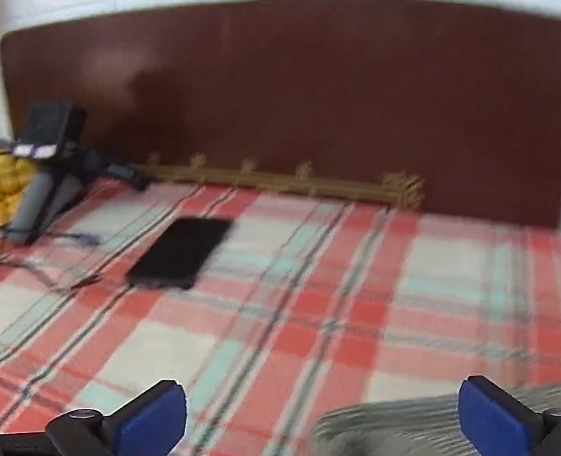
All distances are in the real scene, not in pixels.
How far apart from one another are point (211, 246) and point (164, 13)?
1.036 ft

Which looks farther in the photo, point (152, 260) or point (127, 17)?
point (127, 17)

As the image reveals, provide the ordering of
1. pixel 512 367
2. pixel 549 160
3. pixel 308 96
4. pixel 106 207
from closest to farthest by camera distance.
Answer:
pixel 512 367 → pixel 549 160 → pixel 308 96 → pixel 106 207

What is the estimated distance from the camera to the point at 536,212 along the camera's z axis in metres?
0.54

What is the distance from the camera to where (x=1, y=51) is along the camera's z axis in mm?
760

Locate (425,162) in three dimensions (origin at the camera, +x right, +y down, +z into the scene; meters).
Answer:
(0.164, -0.077, 0.575)

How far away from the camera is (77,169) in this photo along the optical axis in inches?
24.86

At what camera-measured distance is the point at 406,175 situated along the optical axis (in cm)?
59.1

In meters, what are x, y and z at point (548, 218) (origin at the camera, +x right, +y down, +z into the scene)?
(0.305, -0.014, 0.540)

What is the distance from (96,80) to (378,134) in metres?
0.42

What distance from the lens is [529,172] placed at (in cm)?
53.0

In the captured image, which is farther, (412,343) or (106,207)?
(106,207)

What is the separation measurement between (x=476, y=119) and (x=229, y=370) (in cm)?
37.0

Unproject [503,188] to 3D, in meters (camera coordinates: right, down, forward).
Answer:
(0.251, -0.047, 0.549)

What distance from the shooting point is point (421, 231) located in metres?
0.55

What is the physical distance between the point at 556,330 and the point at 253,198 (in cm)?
39.9

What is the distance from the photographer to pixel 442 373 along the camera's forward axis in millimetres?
360

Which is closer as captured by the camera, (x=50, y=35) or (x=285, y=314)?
(x=285, y=314)

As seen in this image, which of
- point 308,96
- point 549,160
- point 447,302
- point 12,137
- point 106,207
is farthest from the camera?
point 12,137

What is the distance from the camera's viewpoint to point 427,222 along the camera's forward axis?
1.869ft

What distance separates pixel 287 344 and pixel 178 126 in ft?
1.28

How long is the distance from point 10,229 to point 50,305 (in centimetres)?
15.8

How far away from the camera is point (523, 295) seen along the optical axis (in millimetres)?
433
